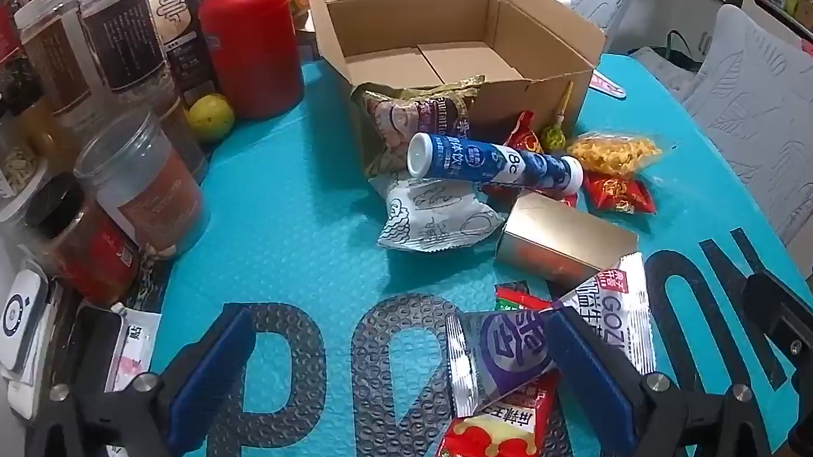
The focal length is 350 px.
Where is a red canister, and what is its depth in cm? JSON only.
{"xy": [247, 25], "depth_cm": 29.8}
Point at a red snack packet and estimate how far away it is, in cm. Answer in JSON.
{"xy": [618, 195], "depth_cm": 26.2}
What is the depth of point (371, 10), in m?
0.415
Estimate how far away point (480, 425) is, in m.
0.168
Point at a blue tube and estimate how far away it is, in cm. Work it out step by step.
Pixel: (451, 158)
Opposite edges: (493, 183), (498, 145)
Size in the image = √((498 - 493)² + (183 - 145)²) = 38 px
Real size ≈ 2.5 cm
Depth = focal length · real size / size in the image = 350 · 2.5 / 38 = 23.0 cm
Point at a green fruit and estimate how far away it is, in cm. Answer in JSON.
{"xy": [211, 116], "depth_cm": 33.9}
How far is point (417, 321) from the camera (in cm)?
22.4
